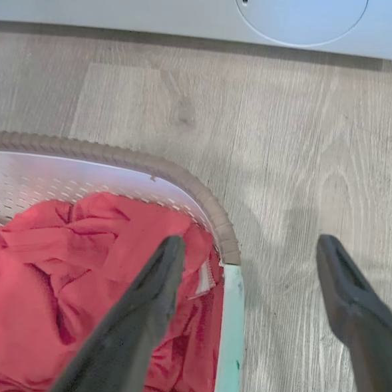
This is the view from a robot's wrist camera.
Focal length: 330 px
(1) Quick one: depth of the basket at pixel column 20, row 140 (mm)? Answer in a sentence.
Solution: The camera depth at the basket at pixel column 20, row 140 is 228mm.
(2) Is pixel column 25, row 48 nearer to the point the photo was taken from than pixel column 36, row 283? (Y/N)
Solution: N.
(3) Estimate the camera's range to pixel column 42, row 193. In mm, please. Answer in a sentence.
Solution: The distance between the camera and pixel column 42, row 193 comes out to 286mm.
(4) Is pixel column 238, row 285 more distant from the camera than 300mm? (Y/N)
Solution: N.
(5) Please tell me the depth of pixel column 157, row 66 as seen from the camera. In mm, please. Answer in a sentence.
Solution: Looking through the camera, pixel column 157, row 66 is about 381mm away.
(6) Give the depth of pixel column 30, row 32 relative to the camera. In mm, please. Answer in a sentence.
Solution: From the lens, pixel column 30, row 32 is about 421mm away.
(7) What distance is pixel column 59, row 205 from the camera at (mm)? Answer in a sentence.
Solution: The z-distance from the camera to pixel column 59, row 205 is 290mm.
